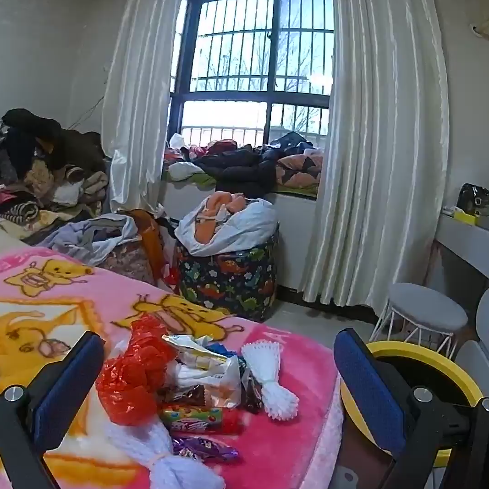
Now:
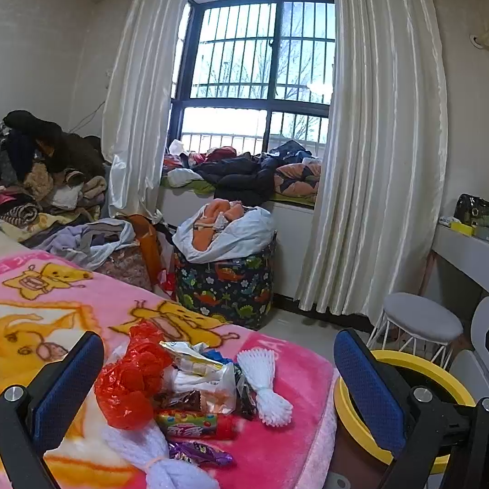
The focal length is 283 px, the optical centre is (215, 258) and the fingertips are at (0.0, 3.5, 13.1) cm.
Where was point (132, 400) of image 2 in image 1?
[134, 395]
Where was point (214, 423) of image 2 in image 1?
[219, 418]
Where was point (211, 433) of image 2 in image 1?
[216, 428]
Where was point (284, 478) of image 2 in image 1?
[291, 473]
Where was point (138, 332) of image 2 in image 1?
[140, 326]
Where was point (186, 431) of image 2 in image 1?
[190, 426]
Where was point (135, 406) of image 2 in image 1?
[138, 401]
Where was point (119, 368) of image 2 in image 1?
[121, 363]
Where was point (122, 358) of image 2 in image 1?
[124, 352]
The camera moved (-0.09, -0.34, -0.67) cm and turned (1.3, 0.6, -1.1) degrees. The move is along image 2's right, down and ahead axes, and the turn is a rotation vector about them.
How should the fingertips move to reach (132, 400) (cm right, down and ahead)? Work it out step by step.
Match in image 1: (134, 395)
Lens distortion: too large to triangulate
Depth by eye: about 23.4 cm
Right of the camera: about -7.8 cm
Down from the camera: about 13.3 cm
From the fingertips = (right, down, depth) - fingertips = (-7.8, 13.3, 23.4) - (0.0, 3.5, 13.1) = (-7.8, 9.8, 10.3) cm
Between the fingers? no
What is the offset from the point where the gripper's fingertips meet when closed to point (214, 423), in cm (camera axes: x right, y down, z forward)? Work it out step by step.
Match in image 1: (219, 418)
Lens distortion: too large to triangulate
Depth by eye: about 27.1 cm
Right of the camera: about -0.1 cm
Down from the camera: about 18.0 cm
From the fingertips = (right, down, depth) - fingertips = (-0.1, 18.0, 27.1) - (0.0, 3.5, 13.1) = (-0.1, 14.5, 14.0) cm
Between the fingers? no
